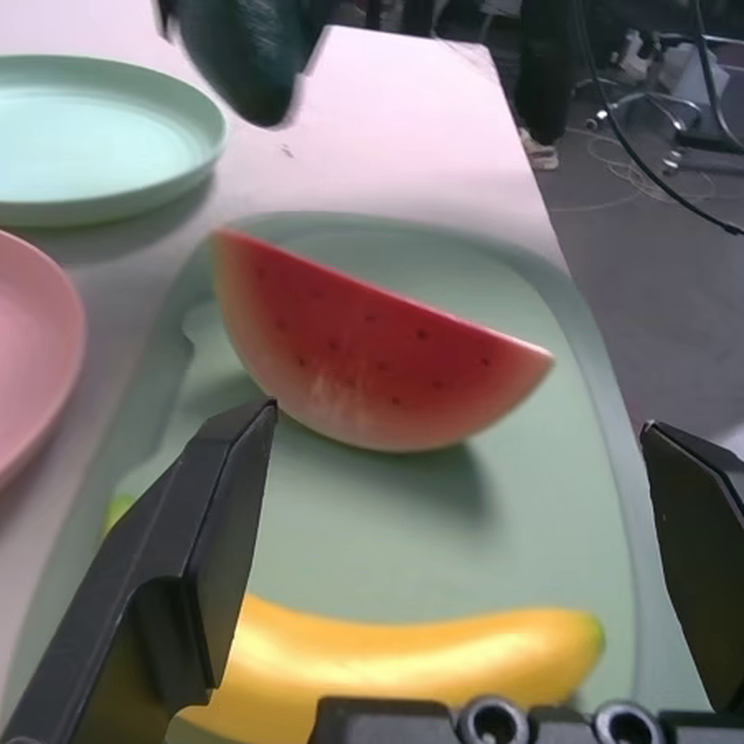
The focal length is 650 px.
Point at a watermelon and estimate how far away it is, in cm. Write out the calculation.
Location: (378, 370)
Edges: (221, 310), (500, 417)
Size in pixels = sqrt((500 - 221)^2 + (417 - 310)^2) = 299 px
Real size ≈ 11.3 cm
Distance from the camera = focal length * real size / size in pixels = 650 * 11.3 / 299 = 24.6 cm
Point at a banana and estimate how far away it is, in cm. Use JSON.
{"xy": [294, 659], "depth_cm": 17.5}
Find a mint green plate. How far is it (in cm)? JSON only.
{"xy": [15, 139], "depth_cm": 38.3}
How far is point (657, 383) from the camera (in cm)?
155.6
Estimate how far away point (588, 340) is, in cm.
34.8
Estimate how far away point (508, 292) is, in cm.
36.7
